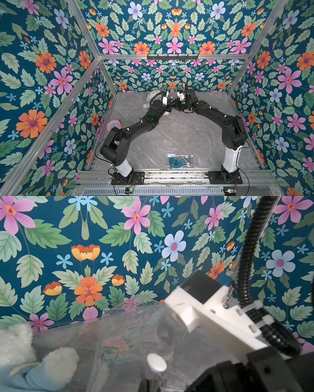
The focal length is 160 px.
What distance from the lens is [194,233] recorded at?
50.7 centimetres

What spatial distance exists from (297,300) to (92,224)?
0.69 metres

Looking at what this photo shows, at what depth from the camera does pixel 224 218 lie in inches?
21.10

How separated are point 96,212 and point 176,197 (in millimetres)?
204

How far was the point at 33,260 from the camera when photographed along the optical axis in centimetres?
32.4

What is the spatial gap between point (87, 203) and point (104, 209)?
35 millimetres

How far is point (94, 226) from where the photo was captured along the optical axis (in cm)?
35.0

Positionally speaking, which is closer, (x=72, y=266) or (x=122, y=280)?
(x=72, y=266)

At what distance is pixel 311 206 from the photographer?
512mm

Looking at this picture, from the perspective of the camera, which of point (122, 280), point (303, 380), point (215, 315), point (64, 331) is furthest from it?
point (122, 280)

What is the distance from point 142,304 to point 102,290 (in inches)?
5.82

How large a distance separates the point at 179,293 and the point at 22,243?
0.33m

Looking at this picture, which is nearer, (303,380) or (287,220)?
(303,380)

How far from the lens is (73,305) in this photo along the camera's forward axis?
420 mm

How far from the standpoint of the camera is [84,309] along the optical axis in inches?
17.44

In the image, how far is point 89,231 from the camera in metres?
0.35

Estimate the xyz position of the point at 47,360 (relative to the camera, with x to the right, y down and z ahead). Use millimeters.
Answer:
(-151, 86, 220)

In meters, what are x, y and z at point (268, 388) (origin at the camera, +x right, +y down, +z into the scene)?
(0.049, 0.039, 0.073)

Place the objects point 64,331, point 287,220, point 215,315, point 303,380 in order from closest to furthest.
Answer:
point 303,380 → point 215,315 → point 64,331 → point 287,220

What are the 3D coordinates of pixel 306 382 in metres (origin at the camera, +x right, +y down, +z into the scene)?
(0.077, 0.043, 0.087)

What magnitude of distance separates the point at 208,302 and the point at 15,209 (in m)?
0.35

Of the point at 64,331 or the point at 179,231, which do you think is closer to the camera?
the point at 64,331

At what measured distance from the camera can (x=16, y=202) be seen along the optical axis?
26.8 cm
